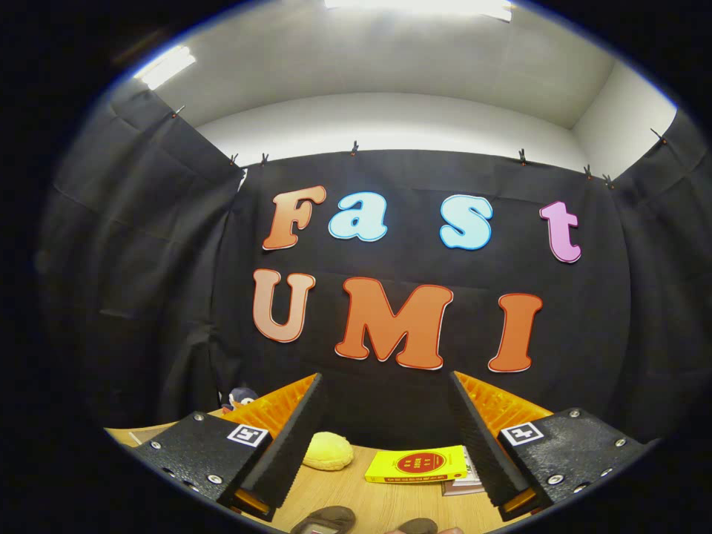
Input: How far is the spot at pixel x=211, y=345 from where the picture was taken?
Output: About 994 millimetres from the camera.
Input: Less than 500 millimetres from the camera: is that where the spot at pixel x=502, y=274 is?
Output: No.
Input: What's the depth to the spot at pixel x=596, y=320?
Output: It's 518 millimetres away.
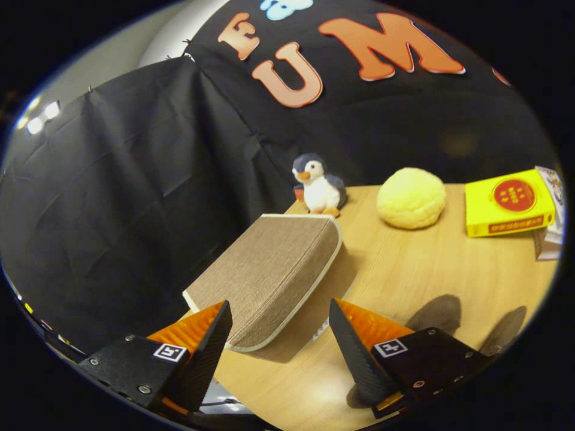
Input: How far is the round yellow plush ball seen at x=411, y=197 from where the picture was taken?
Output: About 361 millimetres from the camera.
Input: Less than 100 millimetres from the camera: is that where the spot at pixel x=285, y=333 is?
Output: No.
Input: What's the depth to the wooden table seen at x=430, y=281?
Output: It's 280 millimetres away.
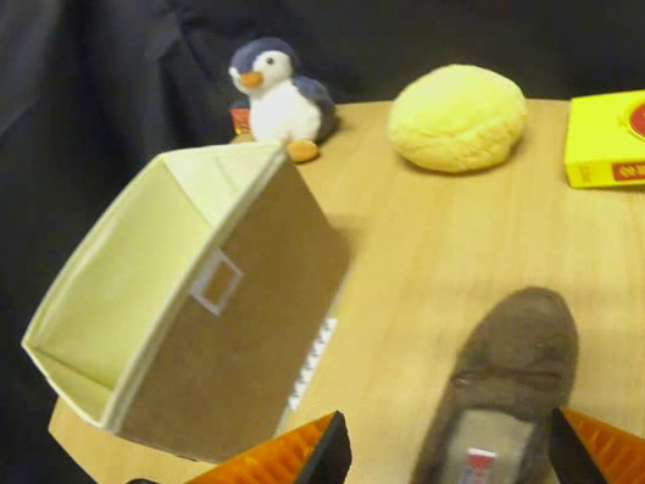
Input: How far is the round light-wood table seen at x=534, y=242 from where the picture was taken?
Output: About 357 millimetres from the camera.
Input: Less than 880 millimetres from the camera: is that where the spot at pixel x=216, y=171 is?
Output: Yes.
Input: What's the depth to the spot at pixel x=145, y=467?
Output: It's 364 millimetres away.
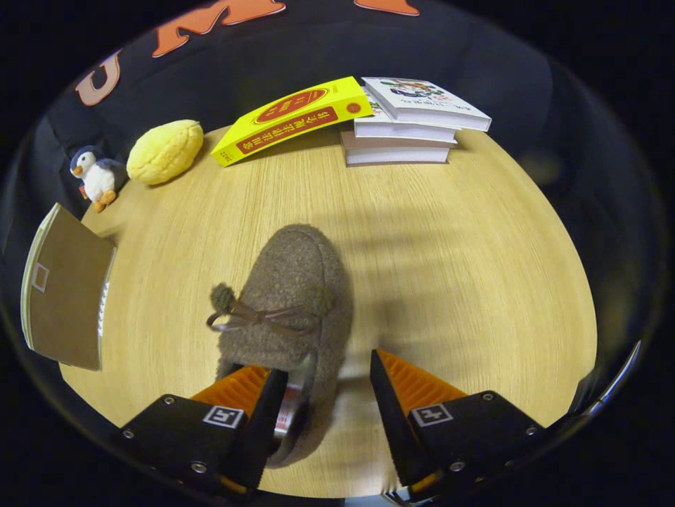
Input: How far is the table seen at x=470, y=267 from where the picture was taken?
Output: About 216 millimetres from the camera.
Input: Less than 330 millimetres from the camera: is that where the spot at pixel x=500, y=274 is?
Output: Yes.
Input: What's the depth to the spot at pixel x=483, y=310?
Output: It's 193 millimetres away.
